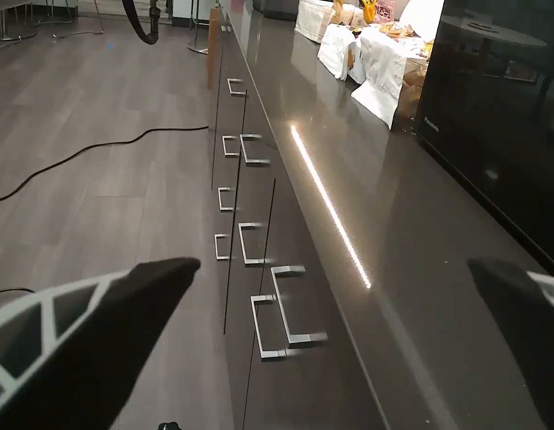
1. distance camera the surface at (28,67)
Approx. 10.6 feet
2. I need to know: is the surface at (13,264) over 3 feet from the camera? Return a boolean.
True
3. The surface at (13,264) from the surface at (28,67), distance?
Approx. 7.5 feet
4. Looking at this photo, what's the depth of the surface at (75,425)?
Approx. 0.3 feet
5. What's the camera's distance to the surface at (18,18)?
Approx. 14.0 feet
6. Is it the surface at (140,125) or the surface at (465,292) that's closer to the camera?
The surface at (465,292)
